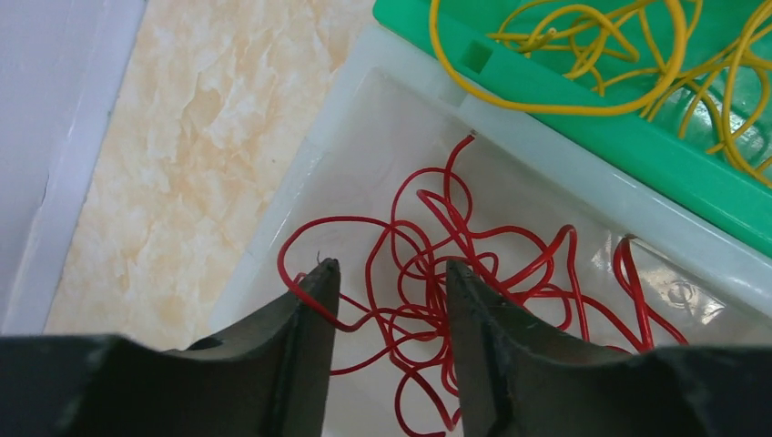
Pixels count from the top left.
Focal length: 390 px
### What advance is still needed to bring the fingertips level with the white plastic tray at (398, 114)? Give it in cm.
roughly 2.7 cm

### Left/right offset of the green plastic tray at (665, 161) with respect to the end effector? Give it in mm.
right 60 mm

